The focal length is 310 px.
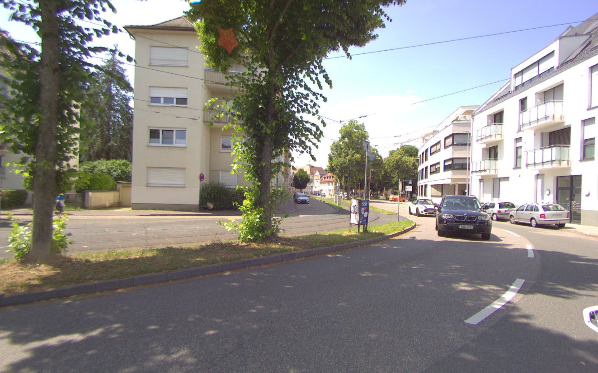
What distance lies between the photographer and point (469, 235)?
11.8m

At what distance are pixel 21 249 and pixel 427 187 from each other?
52205 millimetres

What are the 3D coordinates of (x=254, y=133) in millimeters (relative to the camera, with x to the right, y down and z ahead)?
(-1324, -1494, 8634)

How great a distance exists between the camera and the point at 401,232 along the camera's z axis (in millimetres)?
12254

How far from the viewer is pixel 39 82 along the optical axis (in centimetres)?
521

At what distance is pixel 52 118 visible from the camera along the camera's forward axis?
5.46 meters

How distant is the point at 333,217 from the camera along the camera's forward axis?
2002 centimetres

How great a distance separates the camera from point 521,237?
37.3 ft

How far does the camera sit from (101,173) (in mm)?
29056

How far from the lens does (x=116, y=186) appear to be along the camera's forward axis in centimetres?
3232

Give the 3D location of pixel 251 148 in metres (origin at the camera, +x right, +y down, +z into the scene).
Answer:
(-1.45, -1.12, 8.93)

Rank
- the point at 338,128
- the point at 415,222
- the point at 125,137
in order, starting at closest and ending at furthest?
the point at 415,222
the point at 125,137
the point at 338,128

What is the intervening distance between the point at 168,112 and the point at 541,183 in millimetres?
28535

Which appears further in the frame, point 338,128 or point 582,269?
point 338,128

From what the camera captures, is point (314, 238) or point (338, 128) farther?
point (338, 128)

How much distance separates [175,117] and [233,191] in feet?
23.2

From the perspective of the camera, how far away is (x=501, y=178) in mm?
28136

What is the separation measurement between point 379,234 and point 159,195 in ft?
61.8

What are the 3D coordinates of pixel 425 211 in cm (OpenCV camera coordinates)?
(1009, 177, 2488)

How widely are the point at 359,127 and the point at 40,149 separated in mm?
66732

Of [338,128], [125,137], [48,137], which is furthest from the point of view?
[338,128]

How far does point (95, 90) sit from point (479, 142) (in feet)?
113

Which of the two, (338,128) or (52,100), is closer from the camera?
(52,100)
